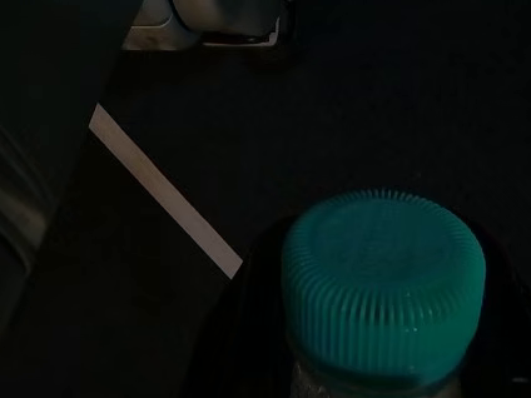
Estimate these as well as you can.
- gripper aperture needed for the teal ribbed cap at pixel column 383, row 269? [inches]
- about 1.0 in
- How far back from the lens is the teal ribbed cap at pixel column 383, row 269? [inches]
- about 2.6 in
